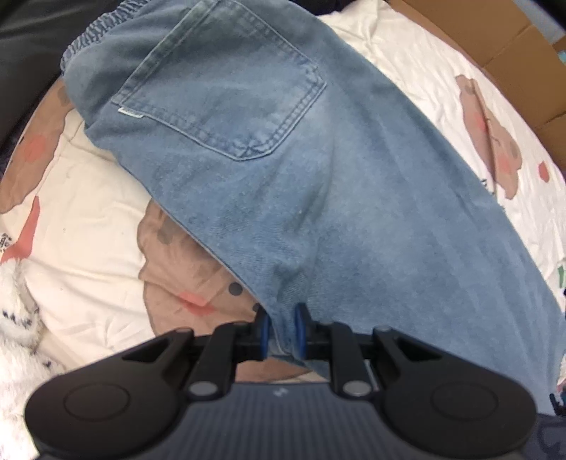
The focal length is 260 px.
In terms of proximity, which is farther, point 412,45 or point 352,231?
point 412,45

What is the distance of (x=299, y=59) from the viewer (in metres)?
0.218

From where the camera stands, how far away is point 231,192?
19.0cm

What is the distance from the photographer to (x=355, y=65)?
230mm

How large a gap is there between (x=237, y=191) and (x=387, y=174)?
0.150 metres

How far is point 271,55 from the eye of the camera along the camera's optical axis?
0.693 feet

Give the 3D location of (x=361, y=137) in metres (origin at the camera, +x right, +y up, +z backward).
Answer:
(0.082, 0.108, -0.237)

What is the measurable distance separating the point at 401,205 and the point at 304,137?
0.382 ft

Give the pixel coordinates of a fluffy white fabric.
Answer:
(17, 318)

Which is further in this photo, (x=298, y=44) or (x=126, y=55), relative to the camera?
(x=298, y=44)

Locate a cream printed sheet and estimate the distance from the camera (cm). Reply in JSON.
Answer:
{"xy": [88, 219], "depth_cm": 19.2}

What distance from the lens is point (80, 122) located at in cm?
20.3

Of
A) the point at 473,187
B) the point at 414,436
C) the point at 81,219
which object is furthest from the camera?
the point at 473,187

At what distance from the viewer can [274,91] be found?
0.211 meters

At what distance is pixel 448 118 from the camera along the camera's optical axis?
29.0 cm

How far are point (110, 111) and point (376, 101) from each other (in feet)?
0.884

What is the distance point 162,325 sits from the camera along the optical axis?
0.624ft

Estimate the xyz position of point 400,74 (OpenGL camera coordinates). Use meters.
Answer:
(0.172, 0.243, -0.283)

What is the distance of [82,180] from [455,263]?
0.403 m
